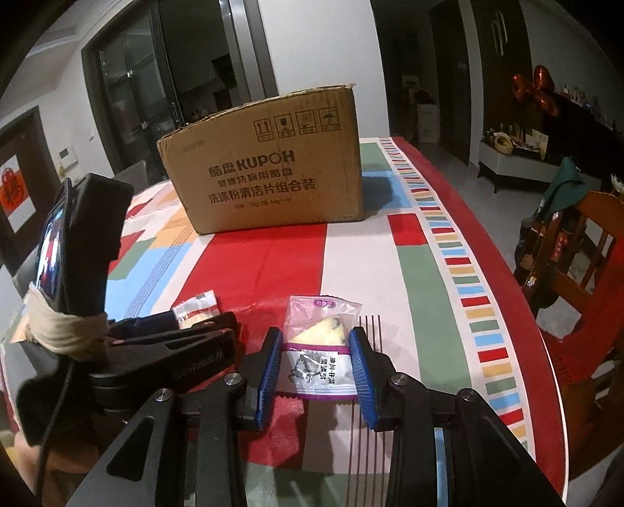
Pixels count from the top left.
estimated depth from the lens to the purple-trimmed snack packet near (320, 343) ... 11.6 cm.
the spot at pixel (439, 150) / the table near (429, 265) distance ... 315.8 cm.
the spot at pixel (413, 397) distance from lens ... 6.6 cm.
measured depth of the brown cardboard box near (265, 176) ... 24.0 cm.
